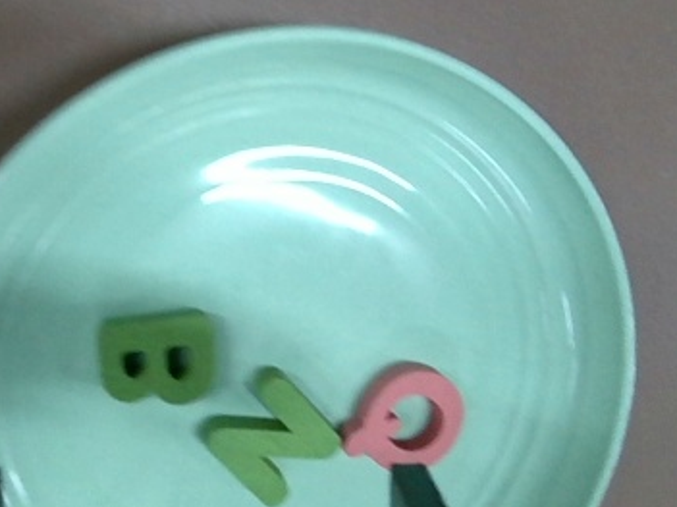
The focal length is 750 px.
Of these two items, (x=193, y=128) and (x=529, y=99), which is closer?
(x=193, y=128)

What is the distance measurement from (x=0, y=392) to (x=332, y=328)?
0.091 metres

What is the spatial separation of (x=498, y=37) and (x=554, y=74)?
0.071 feet

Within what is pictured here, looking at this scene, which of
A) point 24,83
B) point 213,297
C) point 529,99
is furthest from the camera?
point 529,99

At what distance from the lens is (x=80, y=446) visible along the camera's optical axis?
0.642ft

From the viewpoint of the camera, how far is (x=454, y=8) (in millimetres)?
211

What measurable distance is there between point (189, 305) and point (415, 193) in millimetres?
70

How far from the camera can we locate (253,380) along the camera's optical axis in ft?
0.691

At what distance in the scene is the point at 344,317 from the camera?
0.215 m

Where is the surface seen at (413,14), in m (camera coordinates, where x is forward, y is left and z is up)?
(0.207, -0.020, 0.066)

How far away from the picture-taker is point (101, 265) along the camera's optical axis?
187 mm

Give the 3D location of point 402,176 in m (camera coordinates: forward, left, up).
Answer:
(0.209, -0.017, 0.021)

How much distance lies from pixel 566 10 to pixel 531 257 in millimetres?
73

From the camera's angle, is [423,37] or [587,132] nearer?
[423,37]

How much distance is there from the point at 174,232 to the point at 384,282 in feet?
0.204

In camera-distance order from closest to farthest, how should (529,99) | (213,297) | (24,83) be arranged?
(24,83) < (213,297) < (529,99)

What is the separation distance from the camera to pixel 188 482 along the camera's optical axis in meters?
0.210

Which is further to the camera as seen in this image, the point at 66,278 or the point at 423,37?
the point at 423,37

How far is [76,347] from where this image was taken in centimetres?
18.9

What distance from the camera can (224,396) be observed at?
0.208 metres

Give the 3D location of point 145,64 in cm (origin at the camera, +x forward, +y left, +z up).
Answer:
(16.3, 4.4, 4.3)

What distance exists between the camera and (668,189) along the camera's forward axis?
249 millimetres

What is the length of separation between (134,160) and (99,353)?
52 mm
